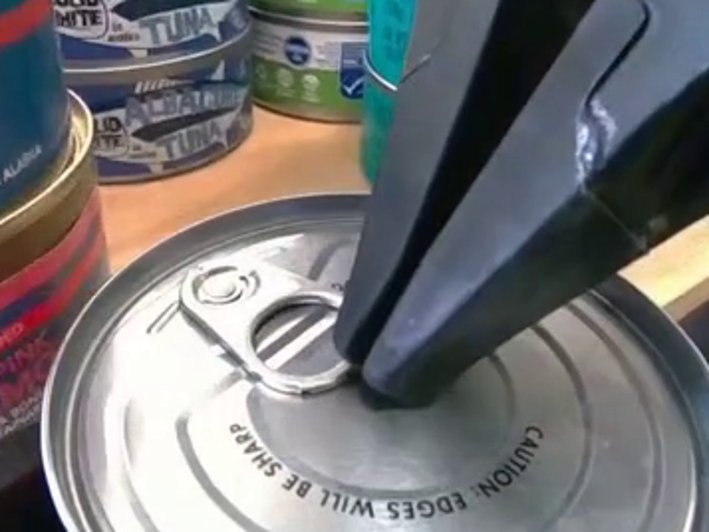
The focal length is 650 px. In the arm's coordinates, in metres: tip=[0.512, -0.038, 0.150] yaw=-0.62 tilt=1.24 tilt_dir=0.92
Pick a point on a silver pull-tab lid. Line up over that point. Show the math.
Silver pull-tab lid: at (386, 465)
Spot straight below the gripper: (368, 421)
Gap right in the picture ≈ -0.002 m
Gap up in the picture ≈ -0.022 m
Picture right, in the arm's axes = (cos(yaw), sin(yaw)) = (cos(-0.62), sin(-0.62)) = (0.814, -0.581)
Picture up, in the arm's axes = (-sin(yaw), cos(yaw)) = (0.581, 0.814)
Move = gap right × picture right + gap up × picture up = -0.002 × (0.814, -0.581) + (-0.022) × (0.581, 0.814) = (-0.014, -0.017) m
Target = tip + move = (0.512, -0.038) + (-0.014, -0.017) = (0.498, -0.055) m
Length of the move = √((-0.014)² + (-0.017)²) = 0.022 m
Lined up to begin with (within 0.02 m)? 0.022 ≥ 0.02, so no
